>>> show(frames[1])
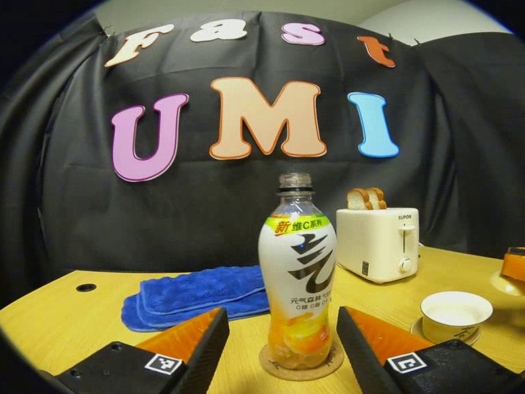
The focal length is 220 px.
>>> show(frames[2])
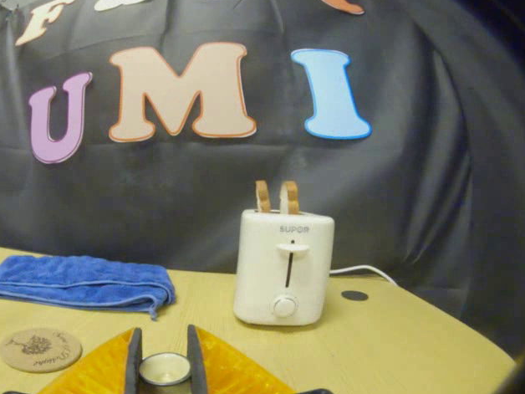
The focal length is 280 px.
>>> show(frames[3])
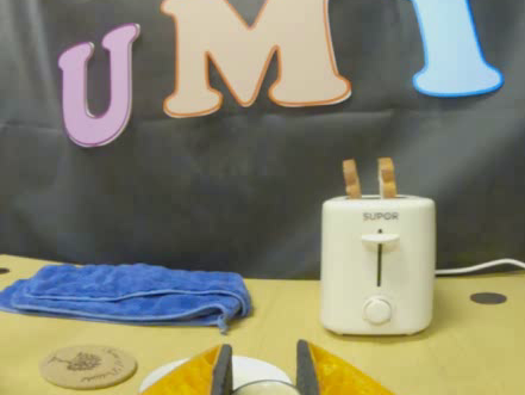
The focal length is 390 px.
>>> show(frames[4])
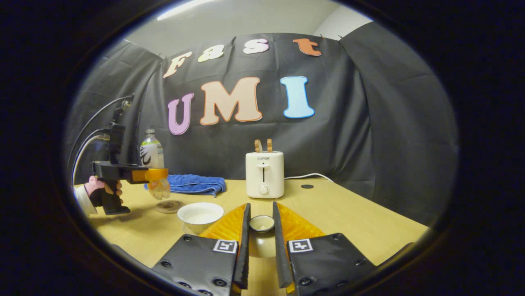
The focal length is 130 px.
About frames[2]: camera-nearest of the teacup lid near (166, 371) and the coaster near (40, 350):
teacup lid
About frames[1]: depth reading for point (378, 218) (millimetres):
401
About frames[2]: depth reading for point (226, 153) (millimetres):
681
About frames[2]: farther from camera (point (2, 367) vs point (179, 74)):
point (179, 74)
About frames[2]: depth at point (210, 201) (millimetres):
682
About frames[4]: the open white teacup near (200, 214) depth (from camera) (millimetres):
200
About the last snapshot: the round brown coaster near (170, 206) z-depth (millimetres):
291
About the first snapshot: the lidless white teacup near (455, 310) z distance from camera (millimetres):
154
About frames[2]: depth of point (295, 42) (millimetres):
685
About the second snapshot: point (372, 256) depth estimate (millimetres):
649
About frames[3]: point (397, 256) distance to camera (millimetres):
403
